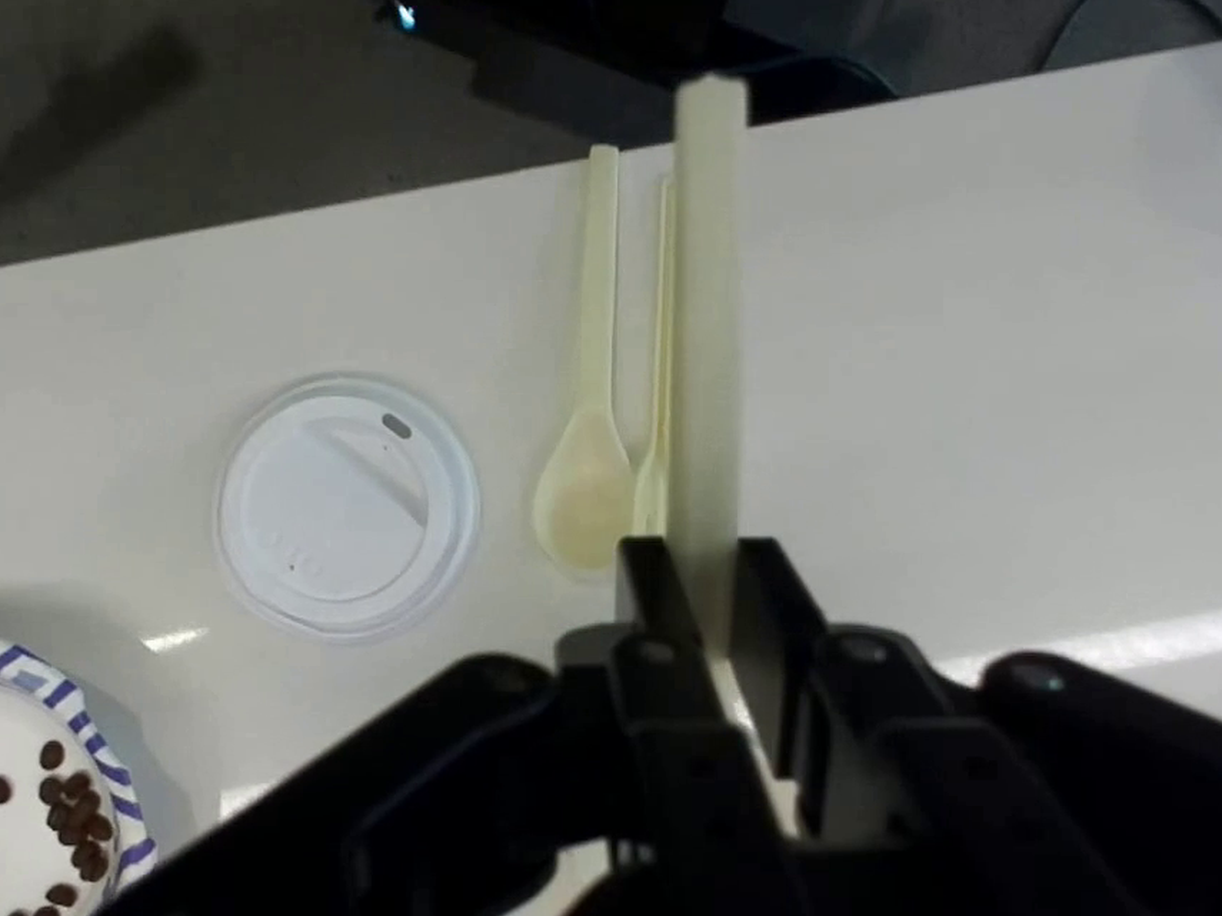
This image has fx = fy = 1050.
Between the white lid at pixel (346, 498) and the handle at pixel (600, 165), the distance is 14.3 cm.
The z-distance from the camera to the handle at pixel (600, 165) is 36.1 cm.
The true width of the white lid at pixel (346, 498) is 8.6 cm.
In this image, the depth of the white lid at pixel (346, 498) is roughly 34.8 cm.
